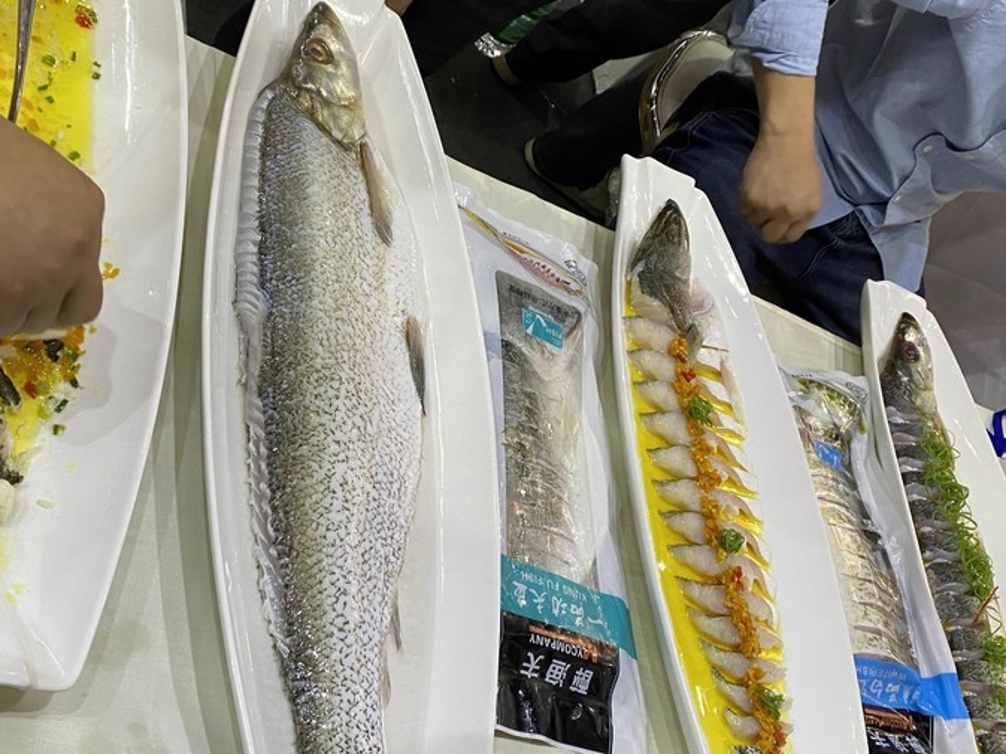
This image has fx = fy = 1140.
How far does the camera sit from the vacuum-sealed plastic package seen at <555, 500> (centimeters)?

89.3 centimeters

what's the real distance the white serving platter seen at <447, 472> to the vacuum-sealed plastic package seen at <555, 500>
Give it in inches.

4.3 inches

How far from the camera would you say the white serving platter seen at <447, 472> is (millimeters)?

840 millimeters

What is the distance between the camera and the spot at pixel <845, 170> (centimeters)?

145.1 centimeters

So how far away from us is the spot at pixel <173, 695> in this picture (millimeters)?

687 millimeters

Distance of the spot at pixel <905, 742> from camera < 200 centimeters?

yes

